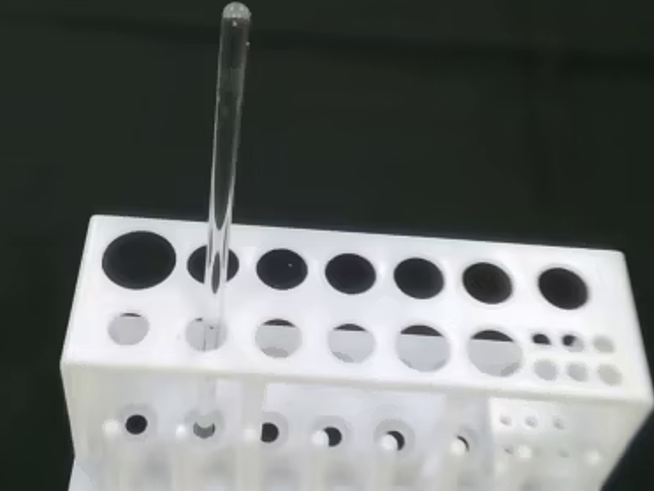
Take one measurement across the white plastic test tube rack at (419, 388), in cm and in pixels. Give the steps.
Physical size ≈ 22.6 cm
Opposite edges: (63, 374), (653, 405)
Apparent size = sqrt((653 - 63)^2 + (405 - 374)^2) = 591 px
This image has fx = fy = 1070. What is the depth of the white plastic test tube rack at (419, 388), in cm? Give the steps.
Distance from the camera = focal length * physical size / apparent size = 1070 * 22.6 / 591 = 40.9 cm
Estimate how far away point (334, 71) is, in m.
0.644
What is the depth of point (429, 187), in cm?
58.9
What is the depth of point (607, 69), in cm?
66.2
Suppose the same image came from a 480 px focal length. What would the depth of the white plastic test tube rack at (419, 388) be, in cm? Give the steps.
Distance from the camera = focal length * physical size / apparent size = 480 * 22.6 / 591 = 18.4 cm
